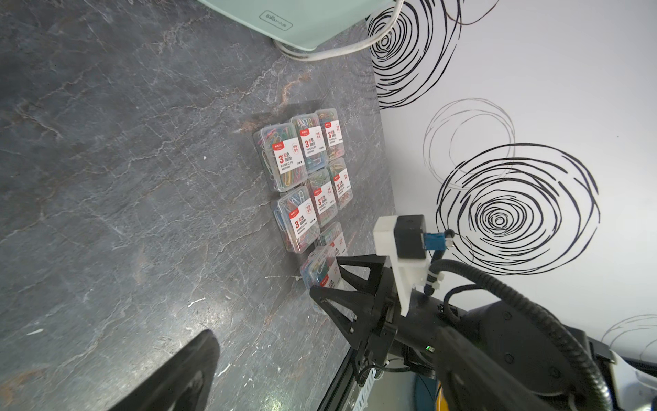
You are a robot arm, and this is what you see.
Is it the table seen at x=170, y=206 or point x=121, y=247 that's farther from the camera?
Probably the table seen at x=170, y=206.
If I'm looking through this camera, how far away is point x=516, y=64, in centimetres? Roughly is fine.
48 cm from the camera.
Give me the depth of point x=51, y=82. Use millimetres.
Approximately 140 mm.
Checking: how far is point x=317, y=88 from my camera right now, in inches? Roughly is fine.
About 15 in.
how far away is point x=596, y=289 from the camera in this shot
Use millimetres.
529 mm, roughly.
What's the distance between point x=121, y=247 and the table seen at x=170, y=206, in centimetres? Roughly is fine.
About 4 cm apart.
